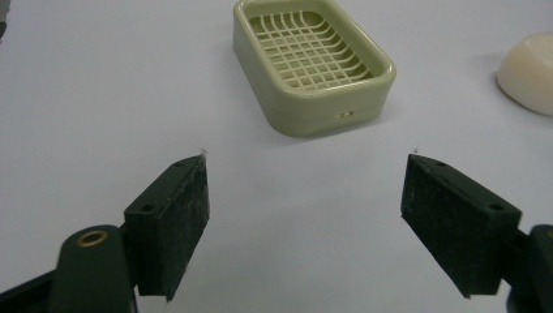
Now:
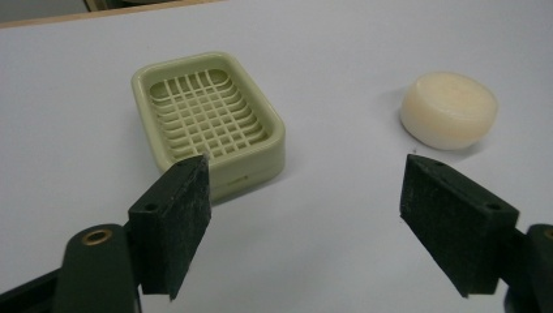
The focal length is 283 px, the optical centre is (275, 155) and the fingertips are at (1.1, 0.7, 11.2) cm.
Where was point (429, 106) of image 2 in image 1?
[541, 65]
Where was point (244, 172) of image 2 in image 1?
[349, 108]
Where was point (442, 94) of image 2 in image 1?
out of view
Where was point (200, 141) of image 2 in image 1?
[303, 75]
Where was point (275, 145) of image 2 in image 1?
[385, 83]
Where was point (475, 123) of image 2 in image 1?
out of view
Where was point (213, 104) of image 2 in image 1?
[311, 44]
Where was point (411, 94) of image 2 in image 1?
[515, 55]
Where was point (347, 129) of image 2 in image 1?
[440, 85]
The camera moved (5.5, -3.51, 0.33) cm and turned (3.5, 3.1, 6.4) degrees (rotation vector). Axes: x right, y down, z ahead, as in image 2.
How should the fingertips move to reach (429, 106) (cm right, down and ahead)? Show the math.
In image 1: (541, 65)
Lens distortion: small
With the camera's turn undone = (541, 65) rotated by (-3.5, -3.1, -6.4) degrees = (499, 61)
Parallax in x = 499 - 429 = 70 px
Pixels from centre = 499 - 275 = 224 px
Depth = (focal length × move right - pixels from centre × move ahead) / parallax = (283 × 5.5 - 224 × 0.33) / 70 = (1556.5 - 73.92) / 70 = 1482.58 / 70 = 21.2 cm
Right of the camera = (x - centre x) × depth / focal length = (429 - 275) × 21.2 / 283 = 11.5 cm
Down from the camera = (y - centre y) × depth / focal length = (106 - 155) × 21.2 / 283 = -3.7 cm
From the fingertips = (right, down, depth) - fingertips = (11.5, -3.7, 21.2) - (1.1, 0.7, 11.2) = (10.4, -4.4, 10.0) cm
Between the fingers? no
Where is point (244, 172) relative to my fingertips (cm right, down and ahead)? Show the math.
In image 1: (349, 108)
Lens distortion: small
With the camera's turn undone = (349, 108) rotated by (-3.5, -3.1, -6.4) degrees = (328, 119)
Parallax in x = 328 - 244 = 84 px
Pixels from centre = 328 - 275 = 53 px
Depth = (focal length × move right - pixels from centre × move ahead) / parallax = (283 × 5.5 - 53 × 0.33) / 84 = (1556.5 - 17.49) / 84 = 1539.01 / 84 = 18.3 cm
Right of the camera = (x - centre x) × depth / focal length = (244 - 275) × 18.3 / 283 = -2.0 cm
Down from the camera = (y - centre y) × depth / focal length = (172 - 155) × 18.3 / 283 = 1.1 cm
From the fingertips = (right, down, depth) - fingertips = (-2.0, 1.1, 18.3) - (1.1, 0.7, 11.2) = (-3.1, 0.4, 7.1) cm
Between the fingers? no
